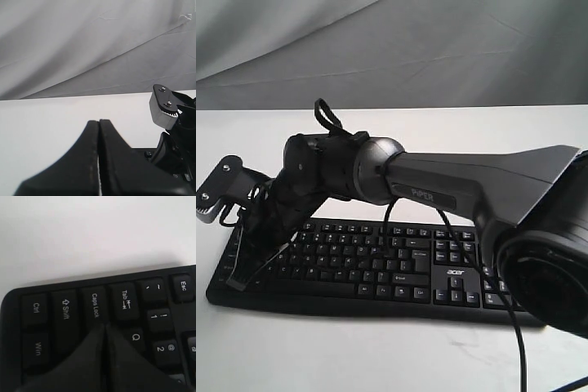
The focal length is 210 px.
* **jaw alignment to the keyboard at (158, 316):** 1.3 inches right and 0.4 inches up
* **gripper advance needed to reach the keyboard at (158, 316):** 0.7 inches
